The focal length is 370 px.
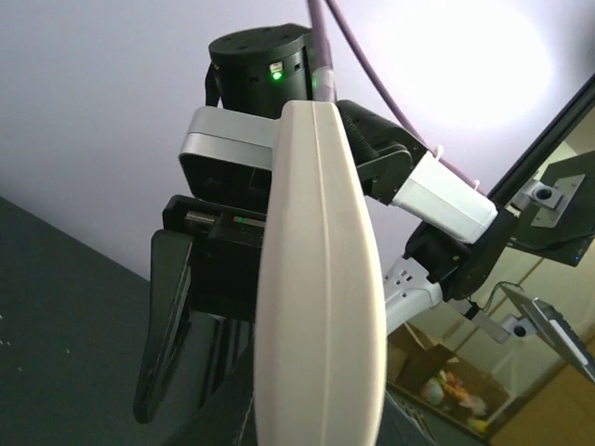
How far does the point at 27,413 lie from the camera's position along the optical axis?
35.2 cm

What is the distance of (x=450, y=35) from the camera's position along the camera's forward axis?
2.090ft

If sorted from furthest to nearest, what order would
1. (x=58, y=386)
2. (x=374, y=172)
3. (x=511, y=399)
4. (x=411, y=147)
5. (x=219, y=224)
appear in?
(x=511, y=399) → (x=58, y=386) → (x=411, y=147) → (x=374, y=172) → (x=219, y=224)

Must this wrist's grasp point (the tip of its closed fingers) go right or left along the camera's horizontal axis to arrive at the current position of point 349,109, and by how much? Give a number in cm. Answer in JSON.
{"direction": "right", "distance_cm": 4.1}

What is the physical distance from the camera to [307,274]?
0.065 metres

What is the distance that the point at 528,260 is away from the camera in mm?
2774

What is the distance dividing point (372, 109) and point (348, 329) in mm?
660

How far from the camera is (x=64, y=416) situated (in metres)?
0.373

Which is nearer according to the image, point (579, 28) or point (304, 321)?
point (304, 321)

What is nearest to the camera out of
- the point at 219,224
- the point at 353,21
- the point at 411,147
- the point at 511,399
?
the point at 219,224

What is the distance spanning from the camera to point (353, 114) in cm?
28.9

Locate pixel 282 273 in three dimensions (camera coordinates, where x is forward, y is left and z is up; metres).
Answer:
(0.066, 0.003, -0.009)

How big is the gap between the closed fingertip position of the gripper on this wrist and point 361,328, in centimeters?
4.0

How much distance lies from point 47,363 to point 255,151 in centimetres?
42.3

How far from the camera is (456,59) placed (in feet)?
2.134

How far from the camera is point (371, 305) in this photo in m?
0.063

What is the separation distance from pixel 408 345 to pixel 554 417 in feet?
4.229

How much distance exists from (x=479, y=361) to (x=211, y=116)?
3.537m

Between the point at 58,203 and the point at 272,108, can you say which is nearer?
the point at 272,108

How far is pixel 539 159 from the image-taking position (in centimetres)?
70.5

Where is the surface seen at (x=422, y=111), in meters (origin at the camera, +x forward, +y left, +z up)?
(0.674, -0.230, 0.210)

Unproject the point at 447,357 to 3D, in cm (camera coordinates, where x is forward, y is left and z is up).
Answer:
(305.6, -125.5, -111.0)

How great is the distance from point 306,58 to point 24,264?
20.09 inches

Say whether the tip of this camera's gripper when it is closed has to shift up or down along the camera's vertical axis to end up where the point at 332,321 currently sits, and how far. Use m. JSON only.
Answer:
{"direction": "up", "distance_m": 0.017}

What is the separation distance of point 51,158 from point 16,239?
18.1cm

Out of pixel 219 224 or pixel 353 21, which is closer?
pixel 219 224

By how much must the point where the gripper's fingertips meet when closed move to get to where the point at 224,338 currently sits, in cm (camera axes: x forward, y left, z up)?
(57.6, 13.7, -17.5)
